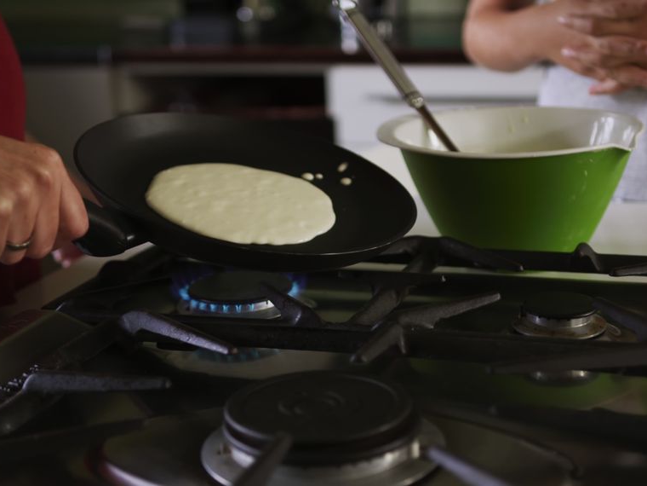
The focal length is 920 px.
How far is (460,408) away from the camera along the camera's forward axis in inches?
16.7

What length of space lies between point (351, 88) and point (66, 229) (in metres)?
1.63

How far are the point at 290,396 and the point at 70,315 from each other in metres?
0.21

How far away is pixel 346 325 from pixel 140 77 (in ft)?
6.36

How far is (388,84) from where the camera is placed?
209cm

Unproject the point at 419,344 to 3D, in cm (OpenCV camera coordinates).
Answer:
(5, 5, 49)

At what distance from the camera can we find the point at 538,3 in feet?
3.82

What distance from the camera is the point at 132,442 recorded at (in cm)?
43

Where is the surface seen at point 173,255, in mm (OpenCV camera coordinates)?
(-120, 10, 742)

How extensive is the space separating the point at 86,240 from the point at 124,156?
0.15 m

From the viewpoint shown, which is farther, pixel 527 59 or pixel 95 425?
pixel 527 59

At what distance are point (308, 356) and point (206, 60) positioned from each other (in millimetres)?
1784

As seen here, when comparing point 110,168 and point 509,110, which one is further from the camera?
point 509,110

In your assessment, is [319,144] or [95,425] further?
[319,144]

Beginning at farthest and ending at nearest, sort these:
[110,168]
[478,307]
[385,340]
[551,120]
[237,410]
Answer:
[551,120], [110,168], [478,307], [385,340], [237,410]

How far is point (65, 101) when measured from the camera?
230 cm

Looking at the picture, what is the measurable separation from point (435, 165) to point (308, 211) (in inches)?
4.5

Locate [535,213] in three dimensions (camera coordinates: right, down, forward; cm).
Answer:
(17, -2, 73)

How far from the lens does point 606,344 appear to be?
47 cm

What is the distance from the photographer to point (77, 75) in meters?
2.27

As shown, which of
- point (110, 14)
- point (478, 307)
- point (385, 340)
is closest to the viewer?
point (385, 340)

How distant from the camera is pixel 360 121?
215 centimetres

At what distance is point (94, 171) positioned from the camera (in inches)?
26.4
